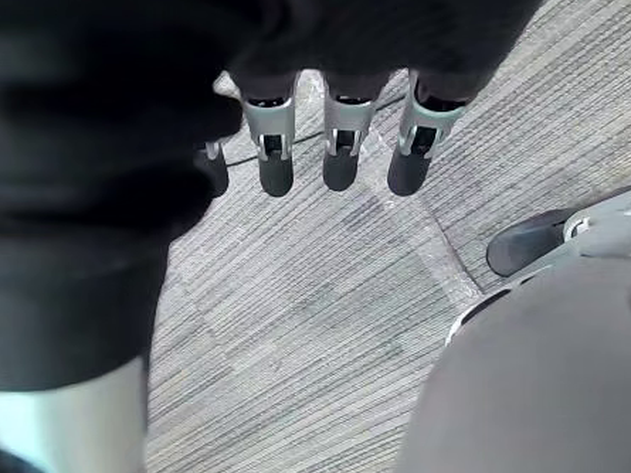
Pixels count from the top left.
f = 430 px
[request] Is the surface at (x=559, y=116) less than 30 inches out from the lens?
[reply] Yes.
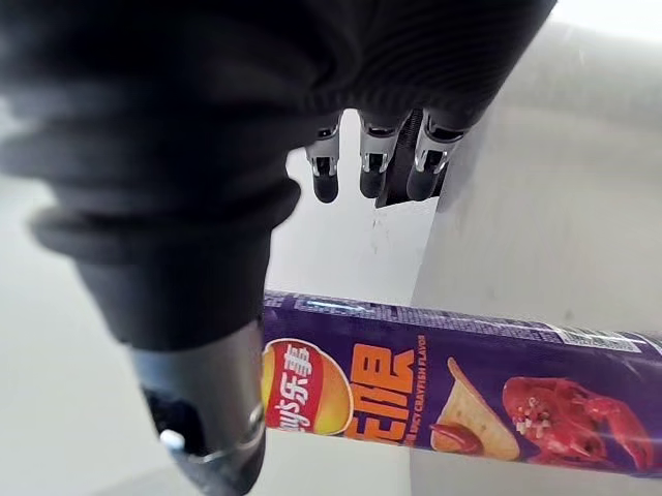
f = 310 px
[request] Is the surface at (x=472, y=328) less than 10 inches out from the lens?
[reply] Yes.
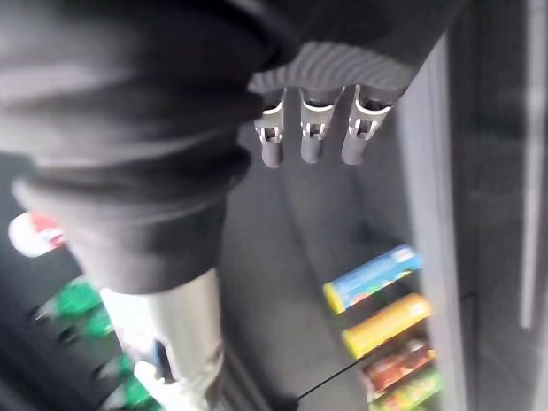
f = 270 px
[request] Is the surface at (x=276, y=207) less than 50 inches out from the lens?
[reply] Yes.
